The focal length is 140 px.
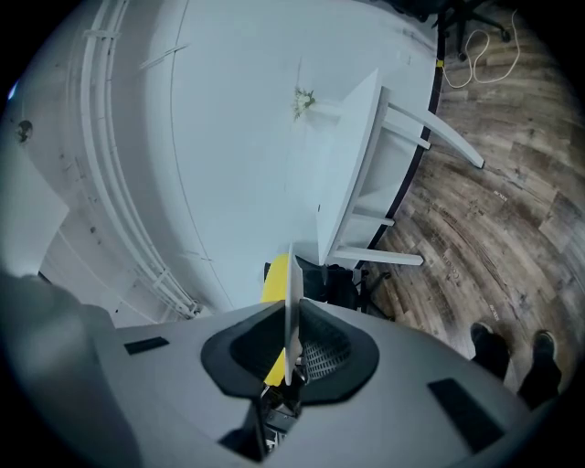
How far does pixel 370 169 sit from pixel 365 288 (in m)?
1.20

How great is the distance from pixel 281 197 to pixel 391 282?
1320 mm

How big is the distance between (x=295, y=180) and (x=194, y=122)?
105.2cm

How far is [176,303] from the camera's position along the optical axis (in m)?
2.05

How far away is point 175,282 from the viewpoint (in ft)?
6.52

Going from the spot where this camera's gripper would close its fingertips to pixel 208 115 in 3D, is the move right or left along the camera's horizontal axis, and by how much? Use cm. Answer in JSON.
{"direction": "left", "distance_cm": 68.9}

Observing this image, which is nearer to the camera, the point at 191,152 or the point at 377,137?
the point at 377,137

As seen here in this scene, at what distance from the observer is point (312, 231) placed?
1.47 meters

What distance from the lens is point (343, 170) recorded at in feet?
1.91

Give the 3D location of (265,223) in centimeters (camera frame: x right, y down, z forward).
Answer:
(-30.9, -9.8, 146.0)

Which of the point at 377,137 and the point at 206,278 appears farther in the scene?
the point at 206,278

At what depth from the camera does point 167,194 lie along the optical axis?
131.7cm

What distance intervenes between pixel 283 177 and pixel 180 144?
1.07m

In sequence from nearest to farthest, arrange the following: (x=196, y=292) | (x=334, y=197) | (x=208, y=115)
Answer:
(x=334, y=197) → (x=208, y=115) → (x=196, y=292)

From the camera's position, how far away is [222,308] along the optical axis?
354.0cm

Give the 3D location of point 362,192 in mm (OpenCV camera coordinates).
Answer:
(602, -356, 1127)

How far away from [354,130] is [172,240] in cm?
272.9

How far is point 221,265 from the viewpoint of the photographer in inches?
81.65

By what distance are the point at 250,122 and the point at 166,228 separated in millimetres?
1991

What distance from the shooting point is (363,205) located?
3.936 ft

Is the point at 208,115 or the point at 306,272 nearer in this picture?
the point at 208,115

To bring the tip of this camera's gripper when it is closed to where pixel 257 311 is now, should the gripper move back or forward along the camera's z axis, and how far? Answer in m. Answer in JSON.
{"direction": "back", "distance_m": 0.022}

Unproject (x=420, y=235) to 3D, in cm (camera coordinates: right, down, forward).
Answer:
(99.6, 2.1, 86.6)

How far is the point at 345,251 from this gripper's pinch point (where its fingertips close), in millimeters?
749

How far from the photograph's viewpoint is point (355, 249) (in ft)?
2.66

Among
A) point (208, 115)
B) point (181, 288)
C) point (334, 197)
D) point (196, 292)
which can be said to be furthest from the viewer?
point (196, 292)

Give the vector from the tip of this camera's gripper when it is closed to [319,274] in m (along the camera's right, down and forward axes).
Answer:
(0.279, 0.403, 1.344)
